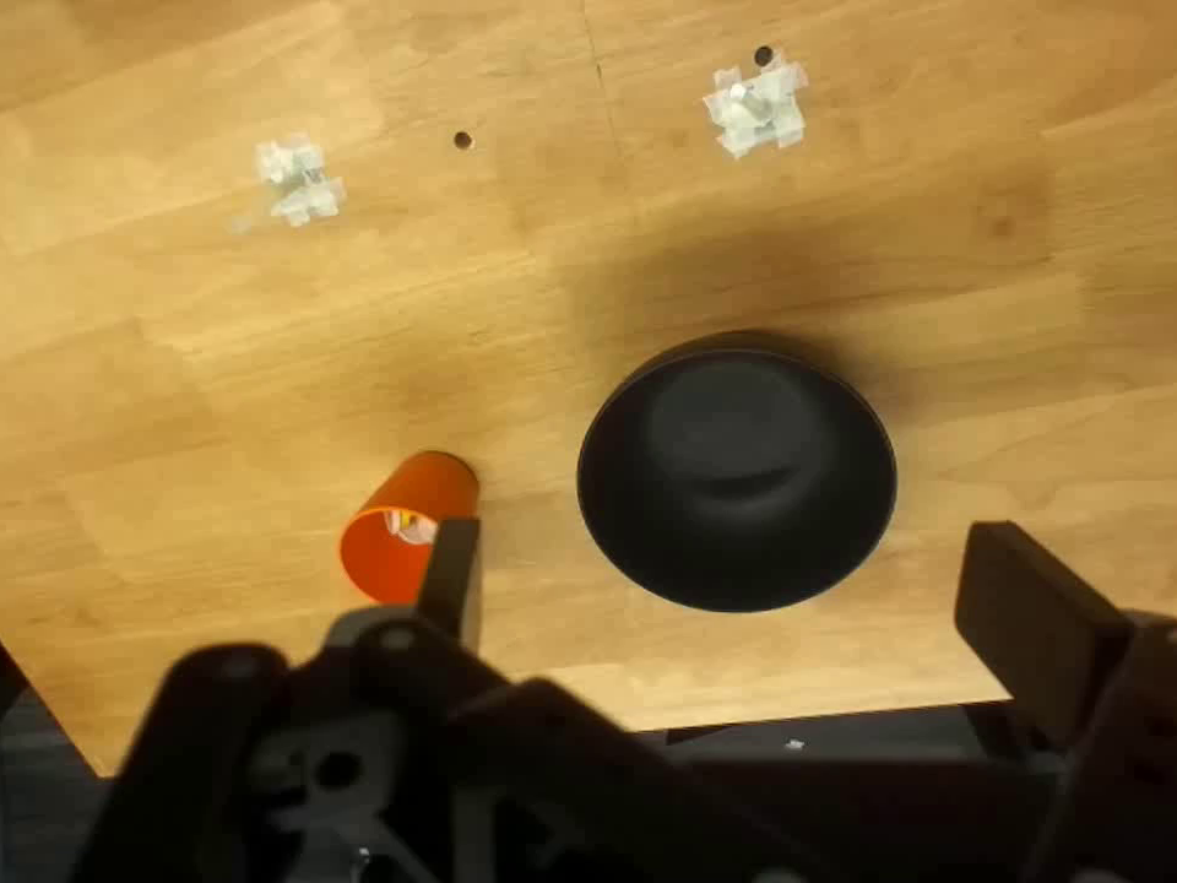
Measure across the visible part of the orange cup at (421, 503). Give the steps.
Actual size ≈ 10.2 cm
Edge pixels: (362, 589), (455, 456)
Size in the image = sqrt((455 - 362)^2 + (589 - 456)^2) = 162 px
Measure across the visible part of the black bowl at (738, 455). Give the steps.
Actual size ≈ 17.0 cm
Edge pixels: (614, 391), (855, 566)
Size in the image = sqrt((855 - 614)^2 + (566 - 391)^2) = 298 px
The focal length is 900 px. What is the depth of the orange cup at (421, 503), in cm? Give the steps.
Distance from the camera = focal length * actual size / size in the image = 900 * 10.2 / 162 = 56.7 cm
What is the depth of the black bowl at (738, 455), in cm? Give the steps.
Distance from the camera = focal length * actual size / size in the image = 900 * 17.0 / 298 = 51.3 cm
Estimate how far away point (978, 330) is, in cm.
49.0
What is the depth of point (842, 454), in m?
0.514
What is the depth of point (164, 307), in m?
0.566
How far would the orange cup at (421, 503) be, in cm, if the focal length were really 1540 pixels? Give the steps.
Distance from the camera = focal length * actual size / size in the image = 1540 * 10.2 / 162 = 97.0 cm
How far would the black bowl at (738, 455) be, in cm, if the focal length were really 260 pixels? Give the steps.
Distance from the camera = focal length * actual size / size in the image = 260 * 17.0 / 298 = 14.8 cm
